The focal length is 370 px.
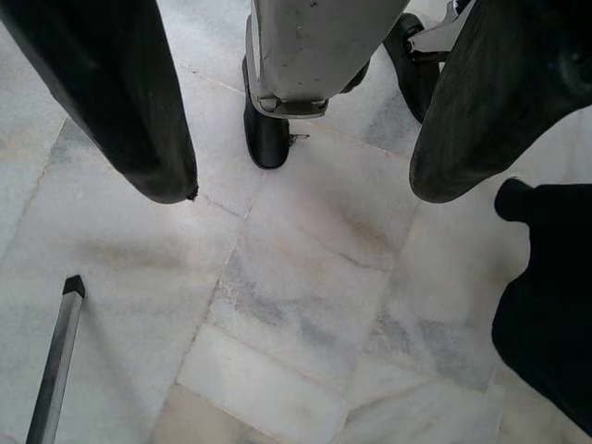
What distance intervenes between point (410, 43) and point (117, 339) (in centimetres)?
68.7

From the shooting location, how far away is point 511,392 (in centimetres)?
70.9

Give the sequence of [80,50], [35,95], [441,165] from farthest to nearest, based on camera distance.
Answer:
1. [35,95]
2. [441,165]
3. [80,50]

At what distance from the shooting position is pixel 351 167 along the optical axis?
0.642 meters

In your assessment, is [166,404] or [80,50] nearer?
[80,50]

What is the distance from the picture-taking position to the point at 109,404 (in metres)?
0.610

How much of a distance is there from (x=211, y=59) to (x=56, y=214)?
35.4 cm

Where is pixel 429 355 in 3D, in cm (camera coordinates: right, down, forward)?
(24.4, 23.8, 68.0)

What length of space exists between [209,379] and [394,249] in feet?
1.289

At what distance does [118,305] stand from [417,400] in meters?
0.557

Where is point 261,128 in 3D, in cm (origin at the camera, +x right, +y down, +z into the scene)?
(-5.6, -15.3, 57.2)

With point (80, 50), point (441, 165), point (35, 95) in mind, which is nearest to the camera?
point (80, 50)

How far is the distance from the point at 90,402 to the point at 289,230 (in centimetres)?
43.7

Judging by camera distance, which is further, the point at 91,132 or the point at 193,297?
the point at 193,297

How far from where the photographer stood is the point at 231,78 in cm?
61.0

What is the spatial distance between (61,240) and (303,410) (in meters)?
0.500

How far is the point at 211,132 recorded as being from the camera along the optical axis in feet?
2.007

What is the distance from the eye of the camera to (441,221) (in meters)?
0.666

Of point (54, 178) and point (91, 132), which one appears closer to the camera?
point (91, 132)

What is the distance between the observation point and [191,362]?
625 mm

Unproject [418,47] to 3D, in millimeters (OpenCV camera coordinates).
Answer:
(194, -288, 592)

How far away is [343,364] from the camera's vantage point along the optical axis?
65.8 cm

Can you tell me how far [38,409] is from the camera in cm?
42.5
